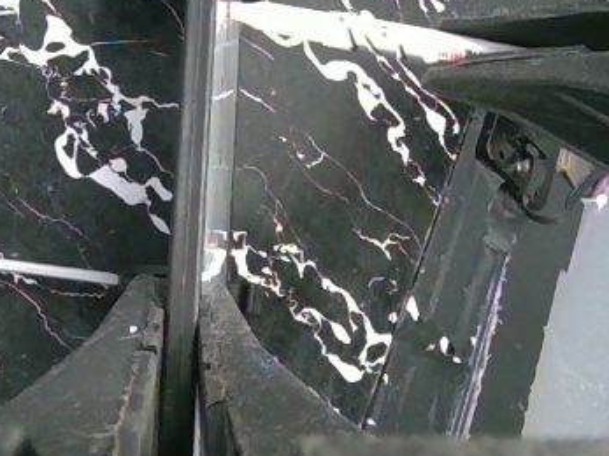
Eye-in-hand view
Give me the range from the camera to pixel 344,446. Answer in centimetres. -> 3.4 cm
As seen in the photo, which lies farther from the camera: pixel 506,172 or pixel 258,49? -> pixel 506,172
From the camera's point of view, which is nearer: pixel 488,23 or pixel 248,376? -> pixel 248,376
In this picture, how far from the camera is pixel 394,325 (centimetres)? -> 43.7 cm
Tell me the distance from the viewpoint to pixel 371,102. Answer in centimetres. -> 45.8 cm
